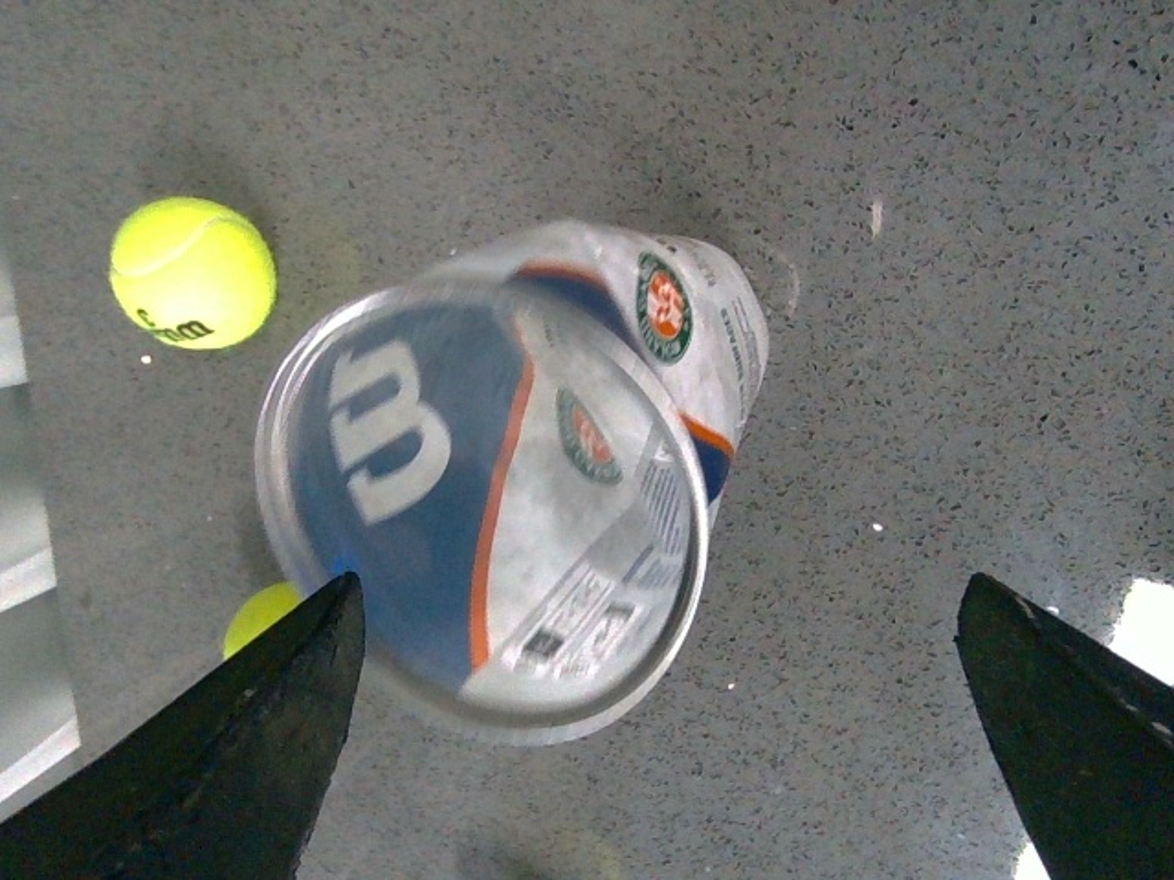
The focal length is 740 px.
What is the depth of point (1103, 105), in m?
0.239
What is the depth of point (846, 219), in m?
0.272
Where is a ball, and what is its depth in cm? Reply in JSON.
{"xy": [193, 275], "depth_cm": 31.2}
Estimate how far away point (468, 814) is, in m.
0.413
